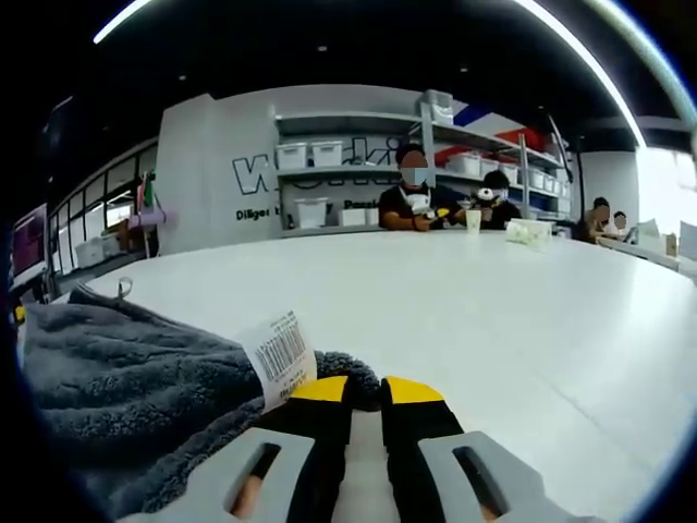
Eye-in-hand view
I want to know how far the surface at [369, 114] is from the camera.
Answer:
Looks like 6.1 feet.
Camera distance of the surface at [342, 119]?
Answer:
Depth: 6.3 feet.
Camera-to-surface at [520, 142] range?
Answer:
Roughly 7.2 feet from the viewpoint.
How far into the scene is the surface at [276, 202], counting from the camera?
Answer:
Estimated at 8.1 feet.
please estimate depth for the surface at [253, 224]
Answer:
Depth: 8.1 feet.
How far from the surface at [253, 224] is the surface at [342, 119]?
Answer:
Best guess: 5.1 feet.
What depth would a depth sensor at the camera report for the surface at [246, 112]?
Answer:
Estimated at 6.8 feet.
Depth reading at the surface at [504, 119]?
Answer:
Close to 8.9 feet.
